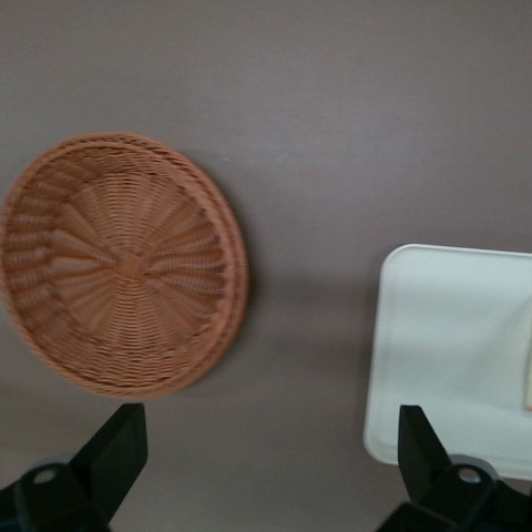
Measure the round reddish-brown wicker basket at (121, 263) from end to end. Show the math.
Physical size ≈ 28.9 cm
Edge pixels: (26, 169), (217, 361)
Size in the image = √((217 - 26)² + (361 - 169)²) = 271 px
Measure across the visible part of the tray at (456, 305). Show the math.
Physical size ≈ 26.7 cm
Edge pixels: (510, 476), (528, 254)
Size in the image = √((528 - 510)² + (476 - 254)²) = 223 px
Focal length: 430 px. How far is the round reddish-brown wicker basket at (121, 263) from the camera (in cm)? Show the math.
Depth = focal length × physical size / size in the image = 430 × 28.9 / 271 = 45.9 cm
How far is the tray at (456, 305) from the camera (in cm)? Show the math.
Depth = focal length × physical size / size in the image = 430 × 26.7 / 223 = 51.5 cm
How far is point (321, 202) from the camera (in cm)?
48.6
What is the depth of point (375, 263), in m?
0.491
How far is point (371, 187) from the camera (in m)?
0.479
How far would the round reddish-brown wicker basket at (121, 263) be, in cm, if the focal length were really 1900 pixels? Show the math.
Depth = focal length × physical size / size in the image = 1900 × 28.9 / 271 = 202.6 cm
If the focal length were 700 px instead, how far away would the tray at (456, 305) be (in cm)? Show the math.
Depth = focal length × physical size / size in the image = 700 × 26.7 / 223 = 83.8 cm
